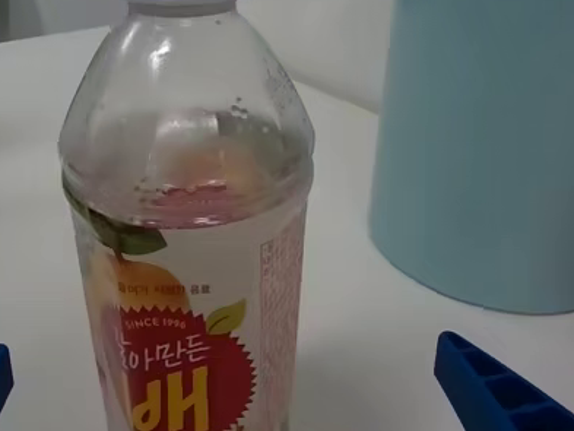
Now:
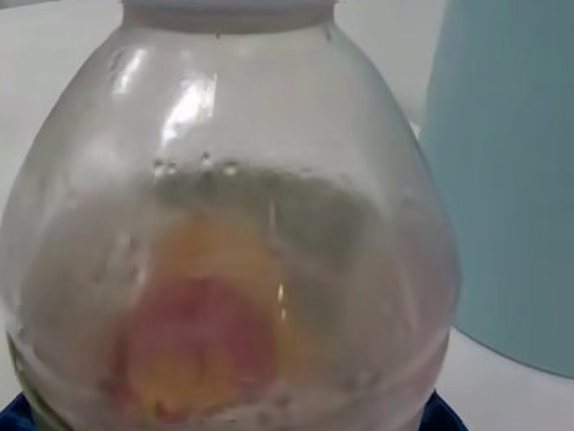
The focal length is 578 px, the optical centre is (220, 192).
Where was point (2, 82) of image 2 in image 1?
[46, 95]
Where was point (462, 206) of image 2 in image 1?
[410, 173]
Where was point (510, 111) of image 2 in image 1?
[437, 93]
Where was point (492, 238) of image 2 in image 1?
[433, 197]
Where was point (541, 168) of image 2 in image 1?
[461, 136]
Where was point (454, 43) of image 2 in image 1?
[399, 43]
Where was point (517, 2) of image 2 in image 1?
[435, 9]
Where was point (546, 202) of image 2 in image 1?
[468, 163]
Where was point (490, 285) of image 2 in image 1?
[434, 237]
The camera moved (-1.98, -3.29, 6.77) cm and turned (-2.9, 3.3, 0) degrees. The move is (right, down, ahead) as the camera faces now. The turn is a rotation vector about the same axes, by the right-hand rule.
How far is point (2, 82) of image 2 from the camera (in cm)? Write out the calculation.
Match in image 1: (46, 95)
Lens distortion: small
With the camera's turn undone = (46, 95) rotated by (2.9, -3.3, 0) degrees = (7, 62)
Disparity in y = 62 - 82 = -20 px
Pixels from centre = 62 - 192 = -130 px
Depth = (focal length * move down - pixels from centre * move ahead) / disparity = (578 * (-3.29) - (-130) * 6.77) / (-20) = (-1901.62 - (-880.1)) / (-20) = -1021.52 / (-20) = 51.1 cm
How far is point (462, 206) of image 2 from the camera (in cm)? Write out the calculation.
Match in image 1: (410, 173)
Lens distortion: small
With the camera's turn undone = (410, 173) rotated by (2.9, -3.3, 0) degrees = (374, 144)
Disparity in x = 374 - 462 = -88 px
Pixels from centre = 374 - 220 = 154 px
Depth = (focal length * move right - pixels from centre * move ahead) / disparity = (578 * (-1.98) - 154 * 6.77) / (-88) = (-1144.44 - 1042.58) / (-88) = -2187.02 / (-88) = 24.9 cm
